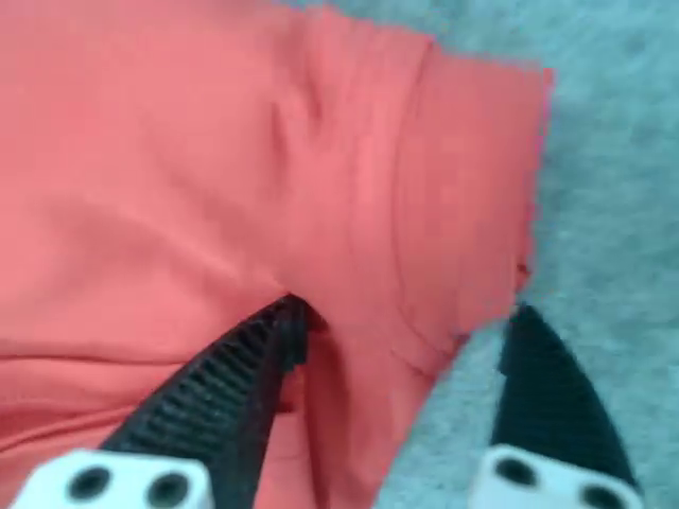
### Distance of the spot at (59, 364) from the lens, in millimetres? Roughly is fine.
Approximately 126 millimeters

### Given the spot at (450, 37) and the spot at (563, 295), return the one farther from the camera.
The spot at (563, 295)

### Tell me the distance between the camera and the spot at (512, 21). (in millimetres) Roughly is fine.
Approximately 90 millimeters

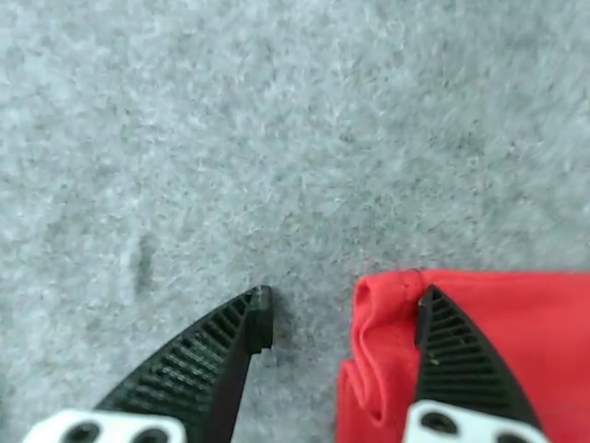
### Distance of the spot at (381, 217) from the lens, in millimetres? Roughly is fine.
Approximately 119 millimeters

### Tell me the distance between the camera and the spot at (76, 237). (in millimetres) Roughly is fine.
Approximately 118 millimeters

